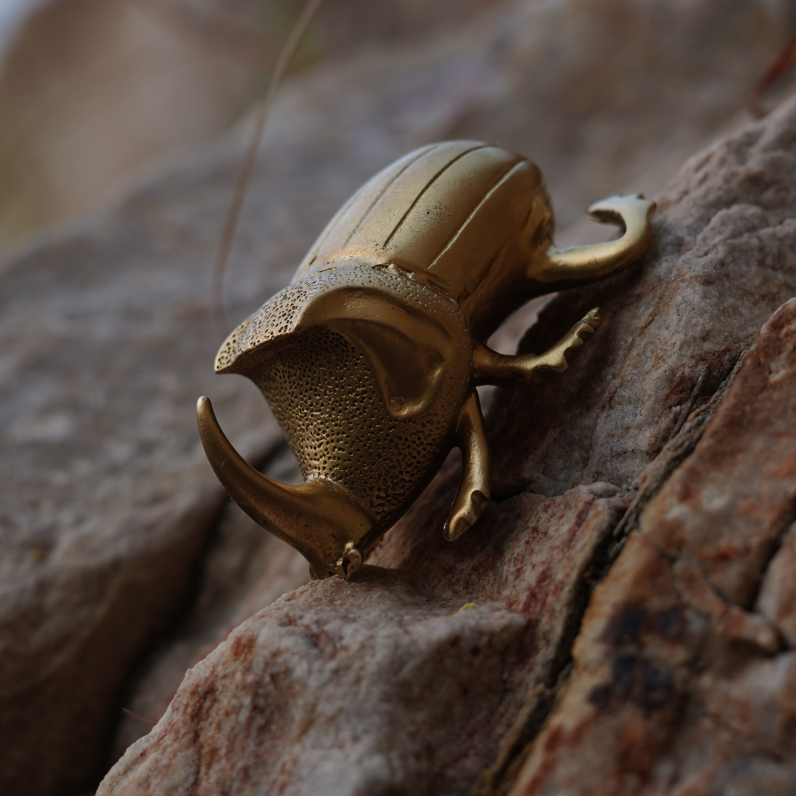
Find the true width of the rhinoceros beetle bottle opener at (403, 345).
0.039 metres
How far away does the rhinoceros beetle bottle opener at (403, 345) sit from the point where this was shot?
0.155 metres
